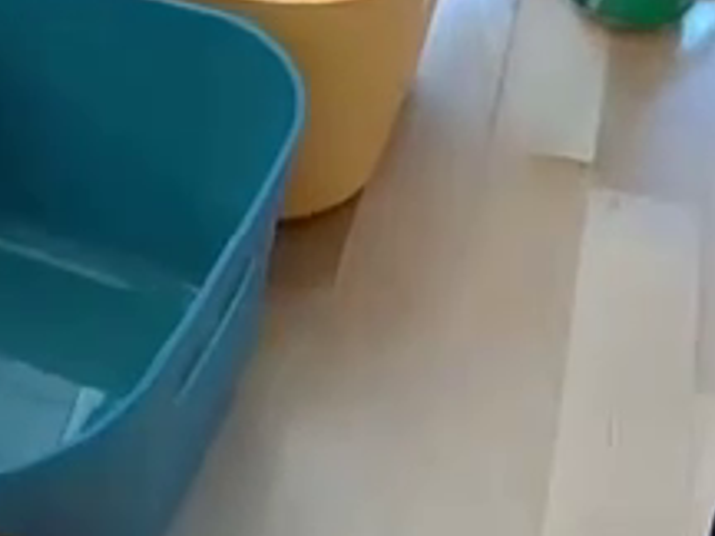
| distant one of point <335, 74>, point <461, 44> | point <461, 44> |
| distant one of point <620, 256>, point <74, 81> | point <620, 256> |
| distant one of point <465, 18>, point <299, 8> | point <465, 18> |
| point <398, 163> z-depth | 48.5cm |
